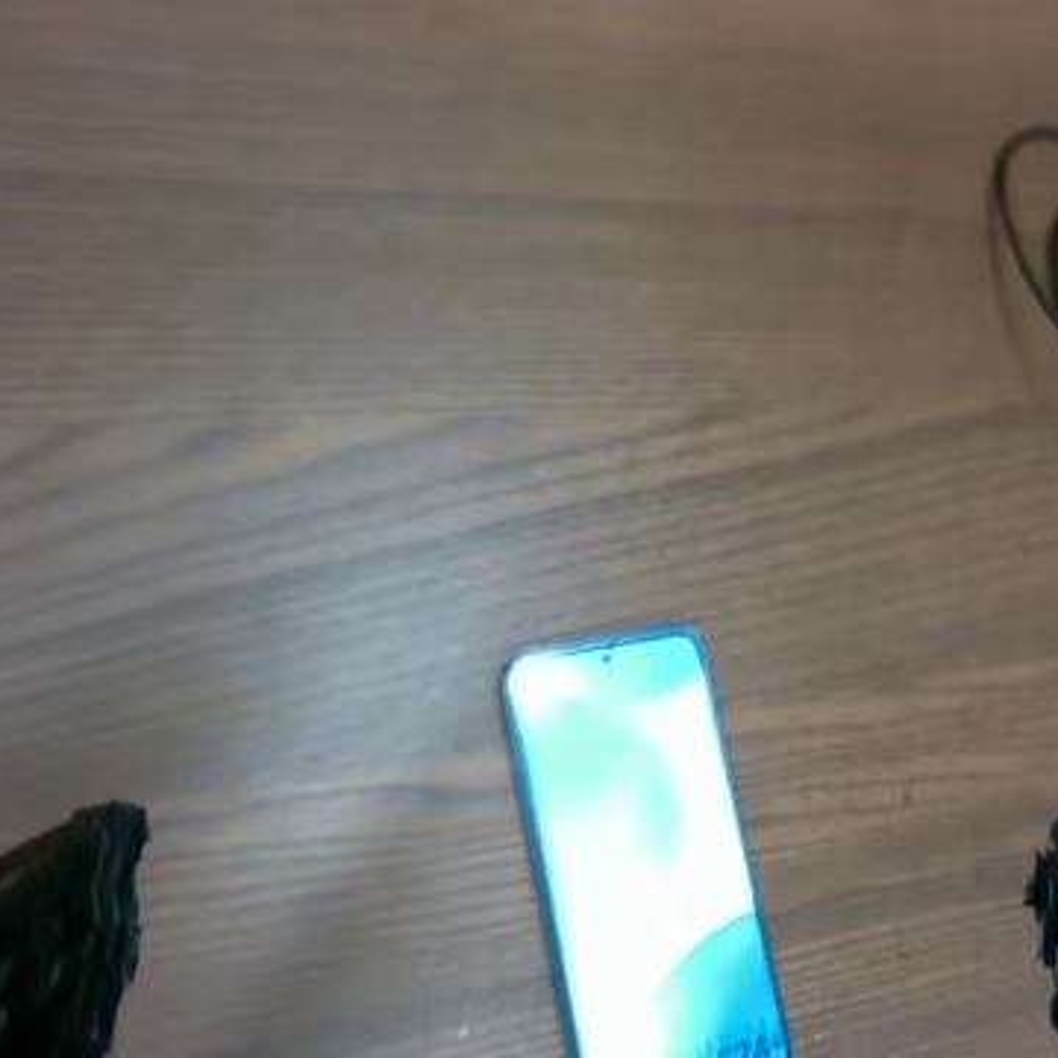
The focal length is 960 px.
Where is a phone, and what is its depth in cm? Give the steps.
Location: (621, 768)
Edges: (539, 877), (741, 836)
Span in pixels = sqrt((741 - 539)**2 + (877 - 836)**2) = 206 px
Real span ~ 7.3 cm
Distance from the camera = focal length * real span / span in pixels = 960 * 7.3 / 206 = 34.0 cm
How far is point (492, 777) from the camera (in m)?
0.322
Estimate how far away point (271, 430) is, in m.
0.325
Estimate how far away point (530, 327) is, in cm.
36.9
